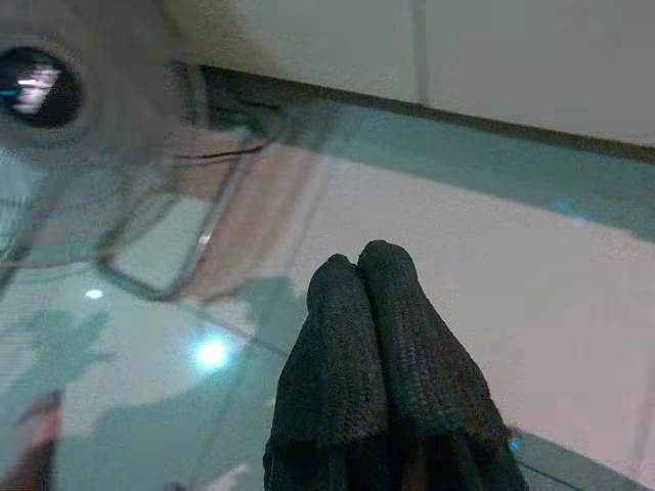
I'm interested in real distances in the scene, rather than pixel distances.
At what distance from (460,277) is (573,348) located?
181mm

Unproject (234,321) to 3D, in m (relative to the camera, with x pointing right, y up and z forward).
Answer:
(-0.164, -0.126, 0.715)

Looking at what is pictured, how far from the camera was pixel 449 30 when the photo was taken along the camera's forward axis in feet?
1.68

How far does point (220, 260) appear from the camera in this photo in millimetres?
757

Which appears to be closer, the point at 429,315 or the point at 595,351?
the point at 429,315

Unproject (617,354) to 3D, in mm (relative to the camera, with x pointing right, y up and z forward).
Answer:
(392, -142, 549)

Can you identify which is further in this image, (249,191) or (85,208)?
(249,191)

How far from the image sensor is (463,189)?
683 millimetres

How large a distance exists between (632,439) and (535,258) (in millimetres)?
259

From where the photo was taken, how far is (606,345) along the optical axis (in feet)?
1.82

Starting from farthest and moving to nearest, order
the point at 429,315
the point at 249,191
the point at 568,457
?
the point at 249,191
the point at 568,457
the point at 429,315

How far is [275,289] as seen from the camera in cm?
71.5

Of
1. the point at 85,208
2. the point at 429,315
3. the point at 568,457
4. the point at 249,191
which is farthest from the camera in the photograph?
the point at 249,191

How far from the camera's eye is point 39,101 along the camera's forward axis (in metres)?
0.48

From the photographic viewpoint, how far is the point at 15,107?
0.47 m

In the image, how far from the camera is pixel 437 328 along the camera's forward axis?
67 mm

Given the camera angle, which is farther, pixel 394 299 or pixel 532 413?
pixel 532 413

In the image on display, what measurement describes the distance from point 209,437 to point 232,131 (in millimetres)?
581

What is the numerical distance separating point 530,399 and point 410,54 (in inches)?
20.30

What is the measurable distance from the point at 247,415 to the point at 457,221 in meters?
0.47

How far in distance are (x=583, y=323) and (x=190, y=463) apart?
2.095 feet

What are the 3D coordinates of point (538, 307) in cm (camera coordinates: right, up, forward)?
(30.8, -8.5, 59.5)

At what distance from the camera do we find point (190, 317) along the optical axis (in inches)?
28.77
